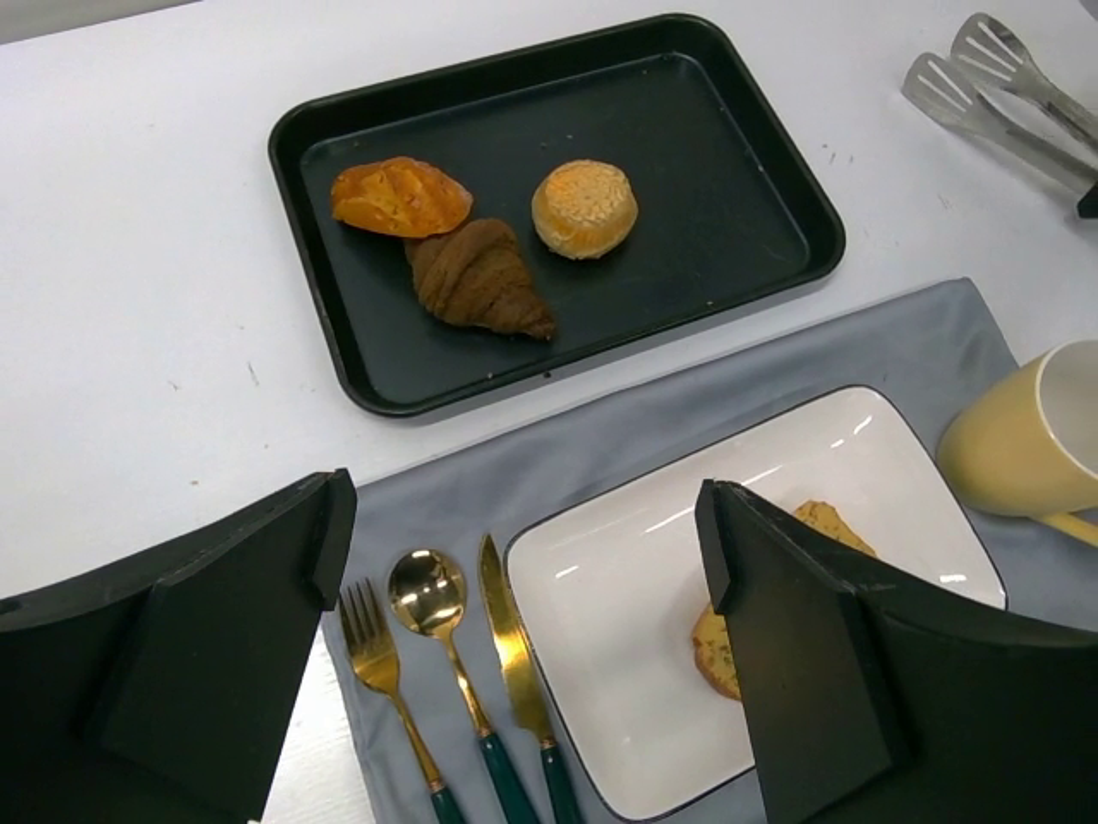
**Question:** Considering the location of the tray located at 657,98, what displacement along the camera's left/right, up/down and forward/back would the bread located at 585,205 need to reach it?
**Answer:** right by 6 cm, then up by 11 cm, then forward by 8 cm

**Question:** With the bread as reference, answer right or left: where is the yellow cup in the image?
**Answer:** right

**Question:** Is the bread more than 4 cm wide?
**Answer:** yes

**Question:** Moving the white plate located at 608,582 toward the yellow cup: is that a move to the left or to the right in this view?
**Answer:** right

